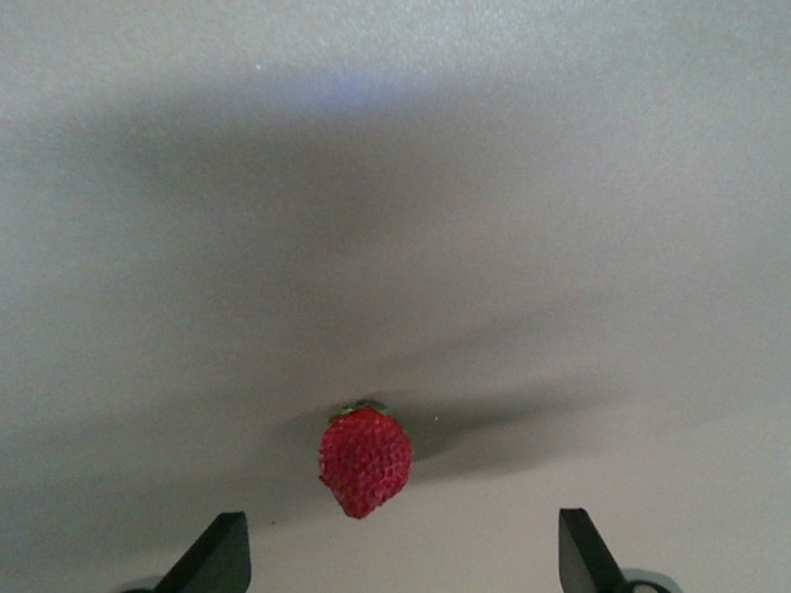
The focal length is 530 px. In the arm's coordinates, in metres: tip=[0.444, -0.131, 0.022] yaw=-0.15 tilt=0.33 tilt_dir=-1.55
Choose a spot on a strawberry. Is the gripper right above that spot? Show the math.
Strawberry: at (364, 453)
Spot straight below the gripper: (404, 494)
Offset right in the picture: about -0.012 m
Offset up in the picture: about 0.017 m
Picture right, in the arm's axes = (cos(yaw), sin(yaw)) = (cos(-0.15), sin(-0.15)) = (0.989, -0.149)
Picture up, in the arm's axes = (-sin(yaw), cos(yaw)) = (0.149, 0.989)
Move = offset right * picture right + offset up * picture up = -0.012 * (0.989, -0.149) + 0.017 * (0.149, 0.989) = (-0.009, 0.019) m
New position = tip + move = (0.444, -0.131) + (-0.009, 0.019) = (0.435, -0.112) m
Distance to move = sqrt((-0.009)^2 + 0.019^2) = 0.021 m
Lined up (within 0.02 m)? 0.021 >= 0.02, so no
